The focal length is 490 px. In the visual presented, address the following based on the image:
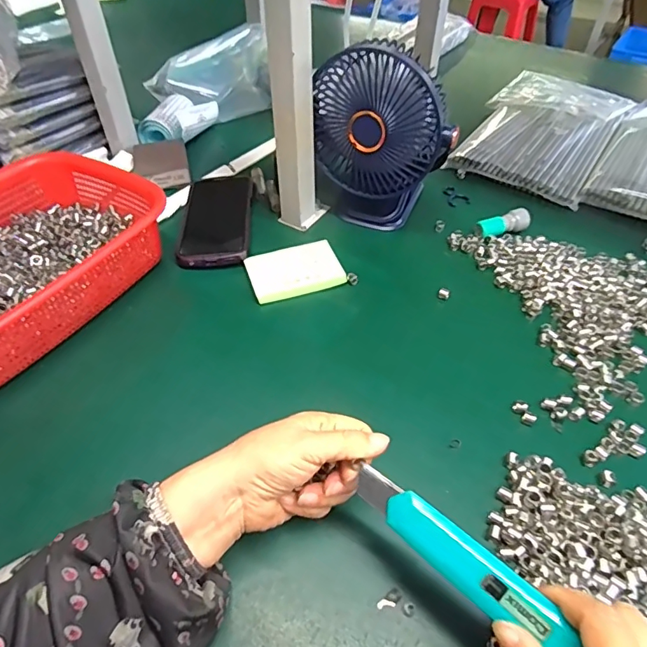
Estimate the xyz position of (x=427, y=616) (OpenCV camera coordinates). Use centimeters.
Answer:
(6.5, 18.2, 29.5)

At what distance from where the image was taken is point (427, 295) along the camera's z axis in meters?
0.504

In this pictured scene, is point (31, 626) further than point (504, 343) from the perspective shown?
No

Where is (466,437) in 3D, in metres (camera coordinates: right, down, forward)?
(0.114, 0.091, 0.385)

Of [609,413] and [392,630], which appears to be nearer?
[392,630]

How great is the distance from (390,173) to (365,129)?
61 mm

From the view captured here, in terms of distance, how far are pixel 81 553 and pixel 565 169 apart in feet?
2.255

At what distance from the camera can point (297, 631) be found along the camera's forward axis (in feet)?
0.957

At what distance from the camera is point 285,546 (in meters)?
0.324

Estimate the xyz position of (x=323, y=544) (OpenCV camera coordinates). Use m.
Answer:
(0.000, 0.151, 0.326)

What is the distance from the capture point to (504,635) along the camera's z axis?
23.1cm

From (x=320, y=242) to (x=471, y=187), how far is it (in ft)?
0.790

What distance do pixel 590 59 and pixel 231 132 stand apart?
0.737m

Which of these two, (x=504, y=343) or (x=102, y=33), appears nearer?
(x=504, y=343)

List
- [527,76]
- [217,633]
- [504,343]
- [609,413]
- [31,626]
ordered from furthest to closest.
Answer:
[527,76]
[504,343]
[609,413]
[217,633]
[31,626]

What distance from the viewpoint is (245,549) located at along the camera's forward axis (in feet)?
1.050

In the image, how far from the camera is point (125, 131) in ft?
2.248

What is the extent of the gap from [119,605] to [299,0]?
1.542 feet

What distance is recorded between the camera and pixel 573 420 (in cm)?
39.5

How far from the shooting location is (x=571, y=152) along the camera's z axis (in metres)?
0.683

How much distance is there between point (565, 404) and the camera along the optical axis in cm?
40.4

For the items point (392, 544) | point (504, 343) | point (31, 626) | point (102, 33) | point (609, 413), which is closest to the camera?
point (31, 626)

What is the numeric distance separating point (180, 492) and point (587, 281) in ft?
1.489
